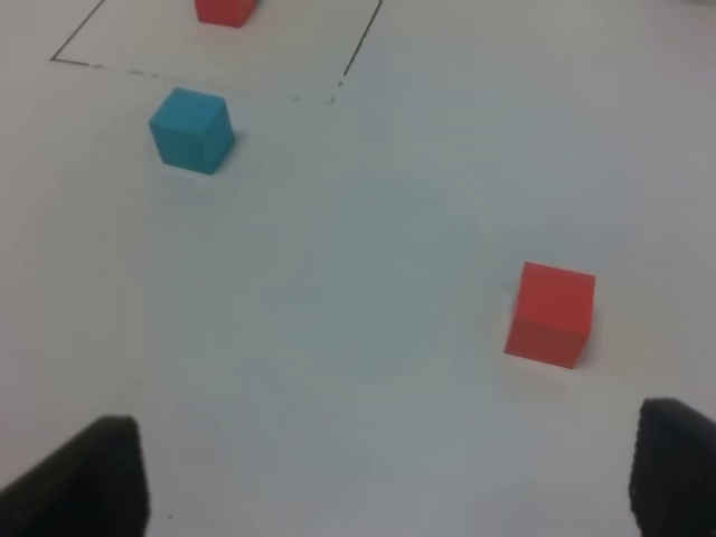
In camera coordinates, the spot at pixel x=376, y=250 has a depth of 45.3 centimeters.
The picture puts the spot at pixel x=616, y=294 at a depth of 42.8 centimeters.
Between the spot at pixel x=620, y=135 and the spot at pixel x=232, y=492, the more distant from the lens is the spot at pixel x=620, y=135.
